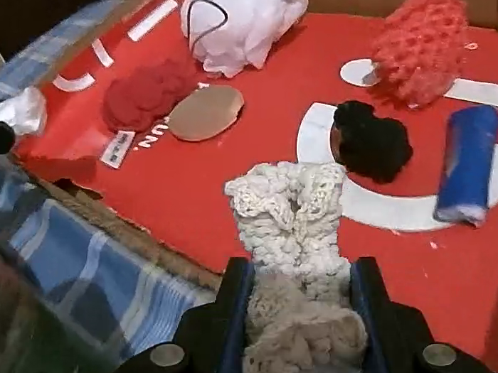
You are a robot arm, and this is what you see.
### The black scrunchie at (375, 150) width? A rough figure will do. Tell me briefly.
Edge to edge, the black scrunchie at (375, 150) spans 43 millimetres.

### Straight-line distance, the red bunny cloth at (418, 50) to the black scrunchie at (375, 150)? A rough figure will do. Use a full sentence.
The segment joining the red bunny cloth at (418, 50) and the black scrunchie at (375, 150) has a length of 72 millimetres.

